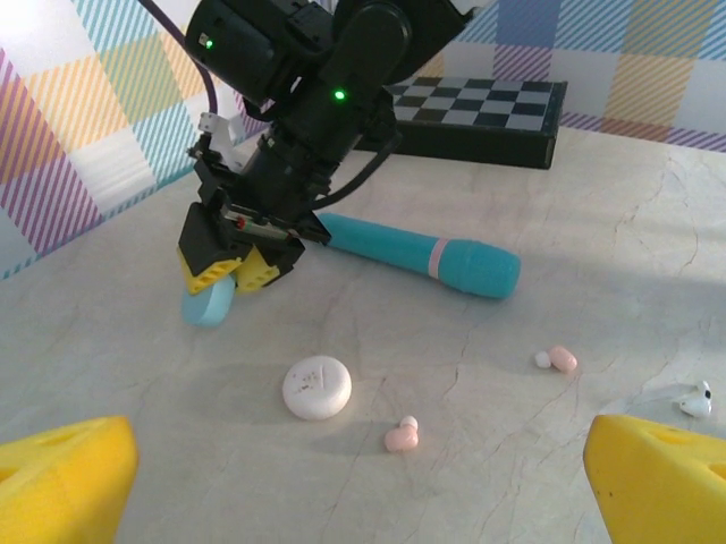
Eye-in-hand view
[request] Depth of the closed white case at (315, 387) from the viewer in millimetres? No need to be exact.
[reply] 312
[request] Would you say the spot at pixel (633, 214) sits under 200 millimetres away from the camera? Return a boolean.
[reply] false
[request] How much further away from here is the spot at pixel (526, 20) than the pale pink earbud at (403, 435) in millimetres? No need to be exact.
[reply] 349
[request] the spot at pixel (234, 353) or the spot at pixel (686, 405) nearer to camera
[reply] spot at pixel (686, 405)
[request] Which one's nearer, the spot at pixel (418, 492) or the spot at pixel (365, 331)?
[reply] spot at pixel (418, 492)
[request] What's the depth to the white earbud at (692, 399) in millimetres? No need to be exact.
[reply] 290
[request] At what distance from the camera does the spot at pixel (390, 377) appear in millimetres? No need to be exact.
[reply] 336
[request] What is the Euclidean distance between the closed white case at (315, 387) and the spot at pixel (365, 331) in millimetres? No need to be exact.
[reply] 77
